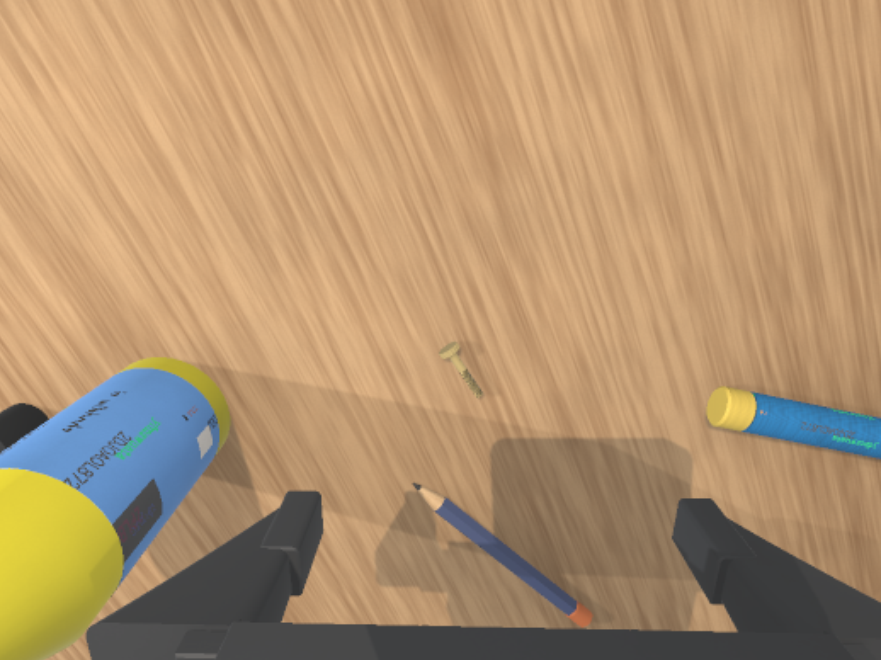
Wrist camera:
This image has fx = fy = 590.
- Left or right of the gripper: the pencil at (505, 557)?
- right
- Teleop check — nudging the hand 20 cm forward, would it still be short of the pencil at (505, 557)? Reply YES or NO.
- NO
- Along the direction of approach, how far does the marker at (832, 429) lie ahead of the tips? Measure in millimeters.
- 110 mm
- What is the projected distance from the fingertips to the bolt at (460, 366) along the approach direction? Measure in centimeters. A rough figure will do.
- 12 cm
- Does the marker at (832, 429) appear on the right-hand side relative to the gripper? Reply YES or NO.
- YES
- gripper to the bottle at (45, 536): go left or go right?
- left
